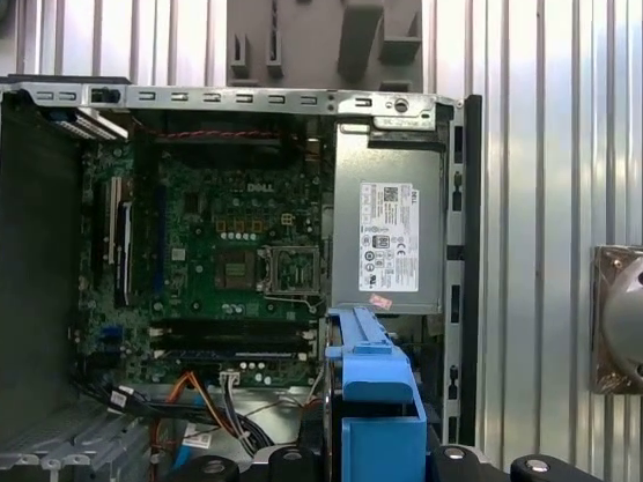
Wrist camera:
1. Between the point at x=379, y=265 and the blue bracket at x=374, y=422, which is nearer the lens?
blue bracket at x=374, y=422
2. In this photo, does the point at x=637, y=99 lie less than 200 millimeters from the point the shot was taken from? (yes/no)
no
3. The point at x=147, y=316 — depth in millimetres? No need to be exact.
464
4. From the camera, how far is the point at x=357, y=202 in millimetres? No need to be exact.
328
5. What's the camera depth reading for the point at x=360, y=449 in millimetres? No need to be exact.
109
